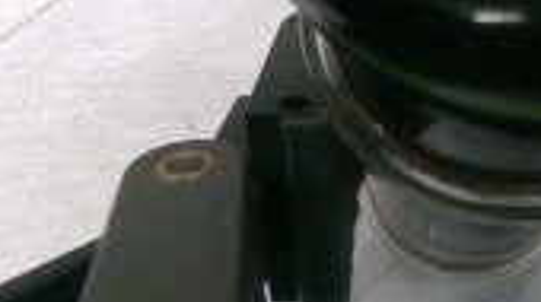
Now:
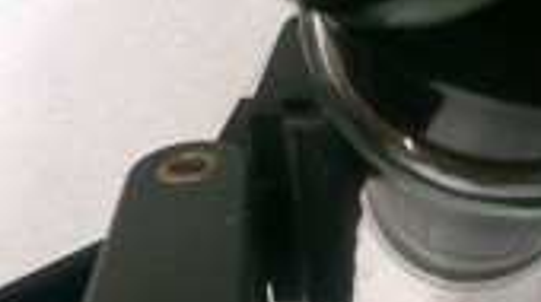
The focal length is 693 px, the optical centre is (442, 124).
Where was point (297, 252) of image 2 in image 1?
on the gripper
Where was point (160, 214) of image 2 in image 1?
on the gripper
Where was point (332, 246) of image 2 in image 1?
on the gripper
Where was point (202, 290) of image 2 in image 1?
on the gripper
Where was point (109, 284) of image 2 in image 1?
on the gripper
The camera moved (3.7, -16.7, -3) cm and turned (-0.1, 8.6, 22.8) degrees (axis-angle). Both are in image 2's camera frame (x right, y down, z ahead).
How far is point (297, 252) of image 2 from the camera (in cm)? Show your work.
Match in image 1: it moves with the camera, so can't triangulate
Depth ≈ 9.3 cm
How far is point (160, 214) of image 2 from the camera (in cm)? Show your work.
Match in image 1: it moves with the camera, so can't triangulate
Depth ≈ 7.2 cm
